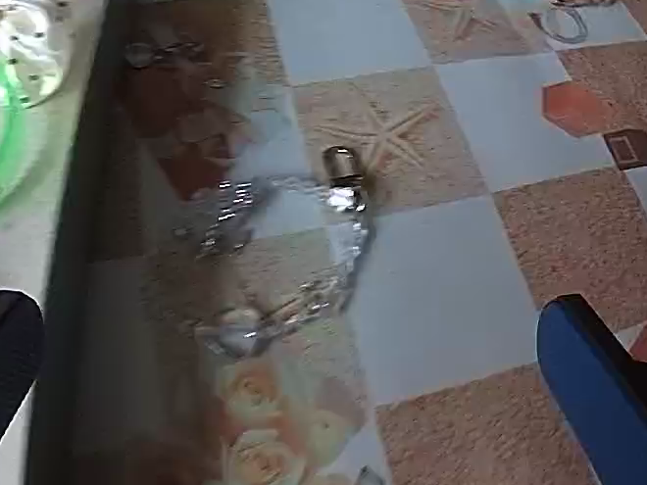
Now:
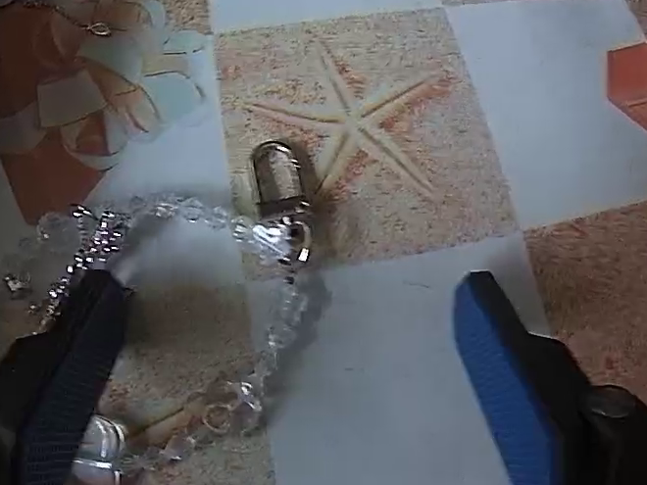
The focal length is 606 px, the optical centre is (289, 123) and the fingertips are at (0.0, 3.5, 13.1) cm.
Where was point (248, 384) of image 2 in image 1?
[334, 283]
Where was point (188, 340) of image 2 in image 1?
[294, 259]
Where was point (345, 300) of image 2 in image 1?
[386, 233]
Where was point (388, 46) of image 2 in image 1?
[400, 90]
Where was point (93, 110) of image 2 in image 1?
[218, 132]
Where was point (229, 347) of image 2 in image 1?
[320, 262]
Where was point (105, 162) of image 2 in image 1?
[229, 161]
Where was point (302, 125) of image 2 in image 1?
[351, 138]
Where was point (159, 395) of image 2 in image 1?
[278, 293]
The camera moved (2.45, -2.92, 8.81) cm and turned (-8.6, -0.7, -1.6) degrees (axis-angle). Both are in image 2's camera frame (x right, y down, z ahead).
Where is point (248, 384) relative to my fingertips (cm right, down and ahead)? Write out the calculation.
Same point in image 1: (334, 283)
Lens distortion: significant, but it mostly cancels in the depth
Corrected for the turn = (334, 283) rotated by (8.6, 0.7, 1.6) degrees = (337, 190)
Parallax in y = 190 - 384 = -194 px
Pixels from centre = 190 - 123 = 67 px
Depth = (focal length * move down - pixels from centre * move ahead) / parallax = (606 * (-2.92) - 67 * 8.81) / (-194) = (-1769.52 - 590.27) / (-194) = -2359.79 / (-194) = 12.2 cm
Right of the camera ≈ -0.9 cm
Down from the camera ≈ 5.6 cm
Offset = (right, down, depth) - fingertips = (-0.9, 5.6, 12.2) - (0.0, 3.5, 13.1) = (-0.9, 2.1, -0.9) cm
Between the fingers? no
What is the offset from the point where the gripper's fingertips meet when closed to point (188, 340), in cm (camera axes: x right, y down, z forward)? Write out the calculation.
Same point in image 1: (294, 259)
Lens distortion: significant, but it mostly cancels in the depth
Corrected for the turn = (294, 259) rotated by (8.6, 0.7, 1.6) degrees = (299, 166)
Parallax in y = 166 - 340 = -174 px
Pixels from centre = 166 - 123 = 43 px
Depth = (focal length * move down - pixels from centre * move ahead) / parallax = (606 * (-2.92) - 43 * 8.81) / (-174) = (-1769.52 - 378.83) / (-174) = -2148.35 / (-174) = 12.3 cm
Right of the camera ≈ -2.2 cm
Down from the camera ≈ 4.7 cm
Offset = (right, down, depth) - fingertips = (-2.2, 4.7, 12.3) - (0.0, 3.5, 13.1) = (-2.2, 1.2, -0.8) cm
Between the fingers? maybe
